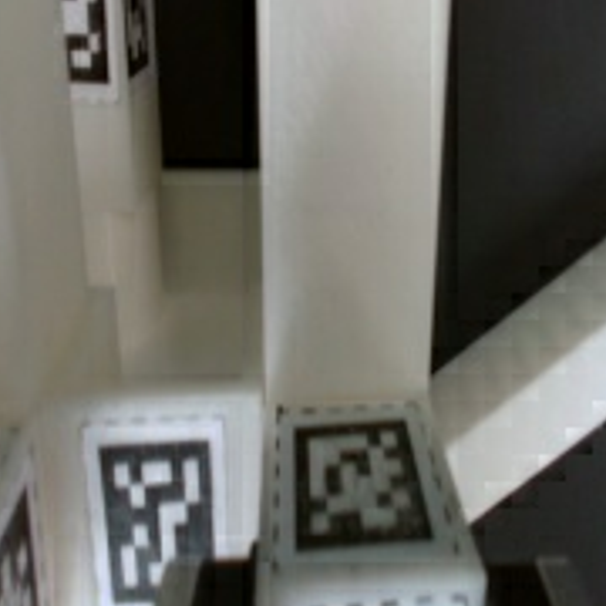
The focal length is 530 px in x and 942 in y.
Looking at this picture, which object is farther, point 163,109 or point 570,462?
point 570,462

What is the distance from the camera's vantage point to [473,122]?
0.620 ft

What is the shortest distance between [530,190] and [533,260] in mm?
16

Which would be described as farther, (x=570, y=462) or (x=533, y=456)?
(x=570, y=462)

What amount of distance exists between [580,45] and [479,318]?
0.213ft

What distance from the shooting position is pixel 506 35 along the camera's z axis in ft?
0.601

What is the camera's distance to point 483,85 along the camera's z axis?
0.611 ft

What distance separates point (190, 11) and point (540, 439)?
14.5 centimetres

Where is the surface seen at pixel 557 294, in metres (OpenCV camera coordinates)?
(0.096, -0.002, 0.196)

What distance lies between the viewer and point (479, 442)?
181mm

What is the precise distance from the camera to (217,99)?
0.185 metres

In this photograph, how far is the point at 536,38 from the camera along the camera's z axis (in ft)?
0.602

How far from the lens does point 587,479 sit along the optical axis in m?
0.221

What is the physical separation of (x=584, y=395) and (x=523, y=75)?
66 millimetres

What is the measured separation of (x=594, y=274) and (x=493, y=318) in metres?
0.037

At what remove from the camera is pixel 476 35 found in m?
0.183

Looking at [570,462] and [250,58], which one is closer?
[250,58]

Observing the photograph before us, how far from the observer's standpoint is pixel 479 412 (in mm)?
183

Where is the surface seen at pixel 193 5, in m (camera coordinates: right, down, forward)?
(-0.036, -0.055, 0.179)

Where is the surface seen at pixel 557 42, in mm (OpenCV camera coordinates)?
(89, -52, 184)

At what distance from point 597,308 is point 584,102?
4.2cm
